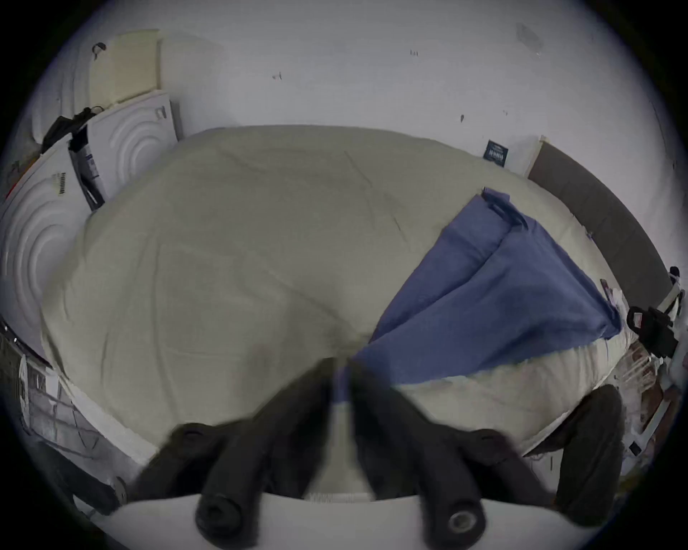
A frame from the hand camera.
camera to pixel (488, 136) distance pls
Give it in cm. 79.8
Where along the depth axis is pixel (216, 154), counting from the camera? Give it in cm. 44.7
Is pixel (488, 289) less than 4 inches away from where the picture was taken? no
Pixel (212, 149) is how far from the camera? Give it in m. 0.488
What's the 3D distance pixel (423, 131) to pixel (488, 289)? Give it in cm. 103.5
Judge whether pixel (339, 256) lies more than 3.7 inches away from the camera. yes
